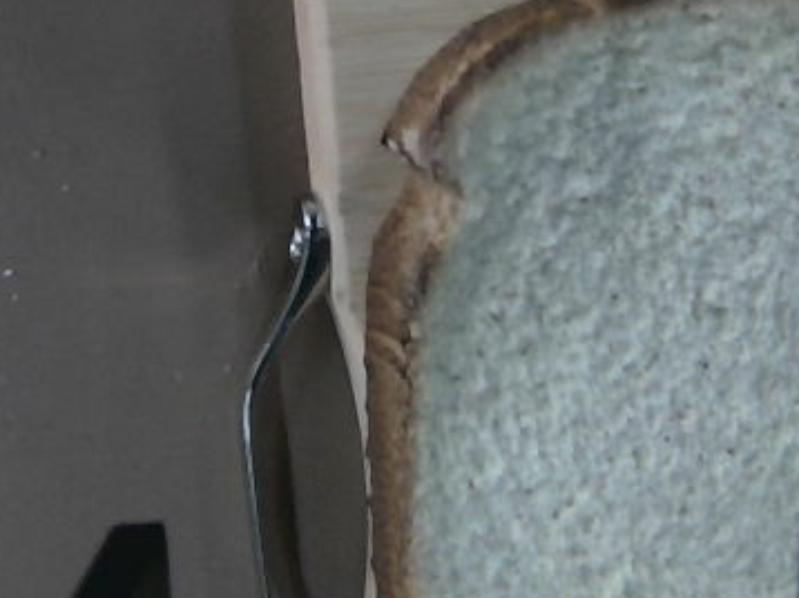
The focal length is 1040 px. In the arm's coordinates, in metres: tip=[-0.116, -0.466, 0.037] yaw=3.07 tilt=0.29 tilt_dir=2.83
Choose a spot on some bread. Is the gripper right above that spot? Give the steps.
Bread: pixel (650, 259)
Going straight down, the gripper lands at: (441, 488)
Gap right in the picture ≈ 0.038 m
Gap up in the picture ≈ 0.037 m
Picture right, in the arm's axes = (cos(yaw), sin(yaw)) = (cos(3.07), sin(3.07)) = (-0.997, 0.072)
Picture up, in the arm's axes = (-sin(yaw), cos(yaw)) = (-0.072, -0.997)
Move = gap right × picture right + gap up × picture up = 0.038 × (-0.997, 0.072) + 0.037 × (-0.072, -0.997) = (-0.041, -0.034) m
Target = tip + move = (-0.116, -0.466) + (-0.041, -0.034) = (-0.157, -0.500) m
Distance to move = √((-0.041)² + (-0.034)²) = 0.053 m
Lined up (within 0.02 m)? 0.053 ≥ 0.02, so no
